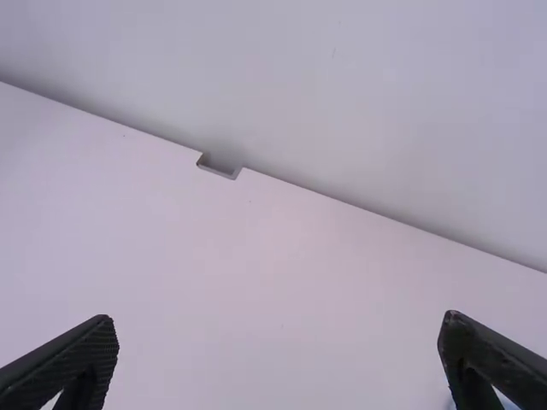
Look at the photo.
Taking depth into account, the spot at (x=370, y=101) and the spot at (x=461, y=136) are 11.3 cm apart.
Taking depth into account, the spot at (x=104, y=167) and the spot at (x=53, y=95) are 21.6 cm apart.
Taking depth into account, the spot at (x=467, y=371) and the spot at (x=463, y=34) are 33.3 cm apart.
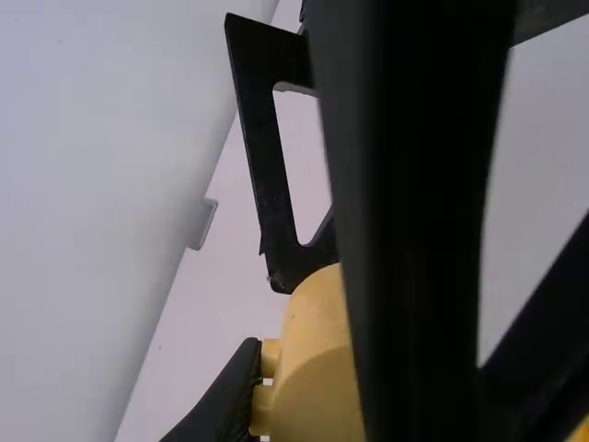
Taking depth into account, the spot at (x=213, y=283) and the spot at (x=217, y=226) are 6.9 cm apart.
Taking depth into account, the spot at (x=539, y=200) and the spot at (x=336, y=354) are 24.1 cm apart.
Taking depth into account, the spot at (x=163, y=239) and the spot at (x=144, y=340) are 13.4 cm apart.
